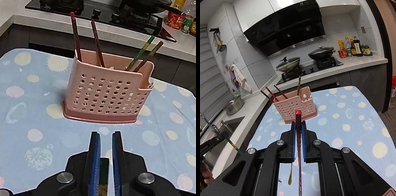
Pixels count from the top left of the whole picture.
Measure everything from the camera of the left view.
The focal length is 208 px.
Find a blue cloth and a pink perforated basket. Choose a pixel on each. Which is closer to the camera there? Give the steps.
Blue cloth: pixel (11, 134), depth ≈ 36.1 cm
Pink perforated basket: pixel (108, 95), depth ≈ 43.6 cm
Comparison: 36.1 < 43.6
Closer: blue cloth
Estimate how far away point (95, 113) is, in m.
0.46
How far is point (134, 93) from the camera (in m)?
0.45
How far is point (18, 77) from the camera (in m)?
0.52
